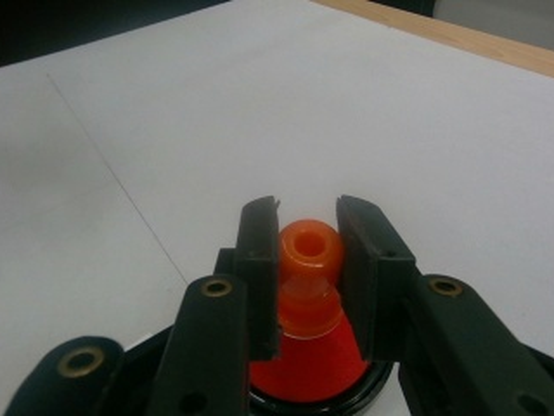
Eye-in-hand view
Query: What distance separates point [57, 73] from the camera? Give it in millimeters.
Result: Roughly 340 millimeters from the viewpoint.
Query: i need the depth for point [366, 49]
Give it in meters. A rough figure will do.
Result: About 0.34 meters.
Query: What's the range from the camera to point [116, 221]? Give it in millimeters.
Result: Roughly 202 millimeters.
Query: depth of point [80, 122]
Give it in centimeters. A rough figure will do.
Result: Approximately 28 centimeters.
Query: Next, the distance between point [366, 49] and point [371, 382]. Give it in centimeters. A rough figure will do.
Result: It's about 30 centimeters.
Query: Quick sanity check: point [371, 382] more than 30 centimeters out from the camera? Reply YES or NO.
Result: NO
